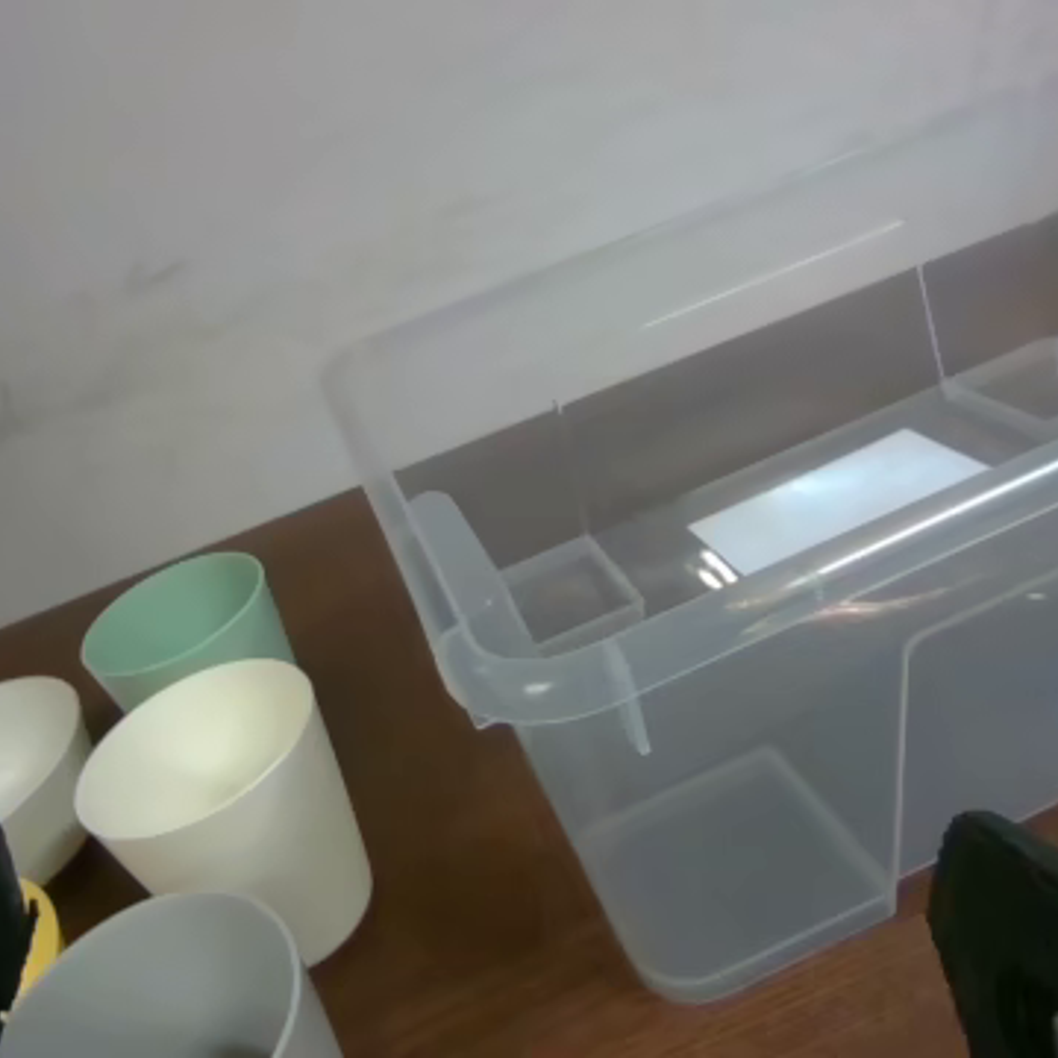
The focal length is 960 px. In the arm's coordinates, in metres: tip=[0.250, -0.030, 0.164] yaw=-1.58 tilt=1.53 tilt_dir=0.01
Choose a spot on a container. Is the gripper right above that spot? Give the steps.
Container: pixel (871, 545)
Going straight down, the gripper lands: below the picture
Error right in the picture: about 0.066 m
Error up in the picture: about 0.094 m
Picture right, in the arm's axes = (cos(yaw), sin(yaw)) = (cos(-1.58), sin(-1.58)) = (-0.009, -1.000)
Picture up, in the arm's axes = (-sin(yaw), cos(yaw)) = (1.000, -0.009)
Move = error right * picture right + error up * picture up = 0.066 * (-0.009, -1.000) + 0.094 * (1.000, -0.009) = (0.093, -0.067) m
Target = tip + move = (0.250, -0.030) + (0.093, -0.067) = (0.343, -0.097) m
Length of the move = sqrt(0.093^2 + (-0.067)^2) = 0.115 m
Lined up (within 0.02 m)? 0.115 >= 0.02, so no
